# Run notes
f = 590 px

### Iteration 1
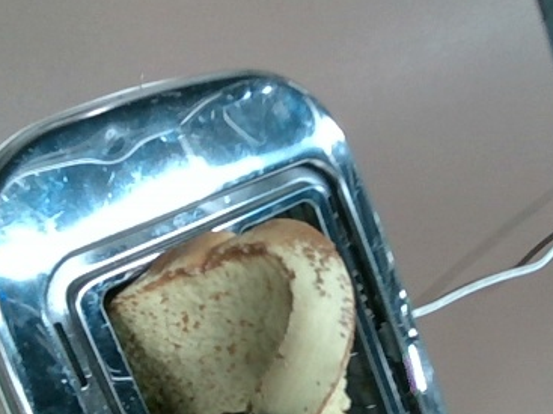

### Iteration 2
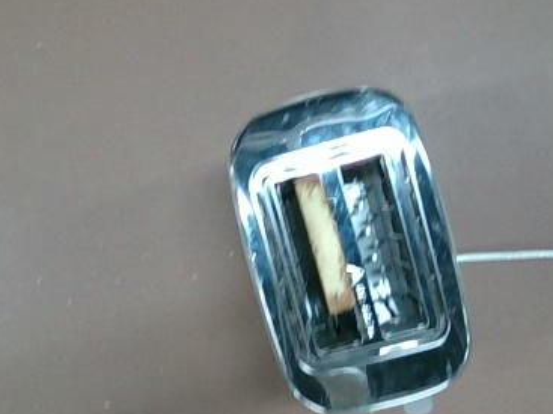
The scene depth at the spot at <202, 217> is 0.63 m.
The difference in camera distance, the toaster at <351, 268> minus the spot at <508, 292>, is -0.16 m.
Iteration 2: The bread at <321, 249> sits 0.45 m from the camera.
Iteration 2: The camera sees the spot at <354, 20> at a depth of 0.62 m.
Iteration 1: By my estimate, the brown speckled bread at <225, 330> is 0.17 m from the camera.
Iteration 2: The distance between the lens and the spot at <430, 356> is 0.44 m.
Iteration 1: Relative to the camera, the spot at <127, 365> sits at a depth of 0.18 m.
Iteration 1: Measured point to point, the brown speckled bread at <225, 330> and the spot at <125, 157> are 0.06 m apart.
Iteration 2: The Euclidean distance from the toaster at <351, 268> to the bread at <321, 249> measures 0.03 m.
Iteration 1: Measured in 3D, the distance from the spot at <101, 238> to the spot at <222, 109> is 0.06 m.
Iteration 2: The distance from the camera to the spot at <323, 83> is 0.62 m.
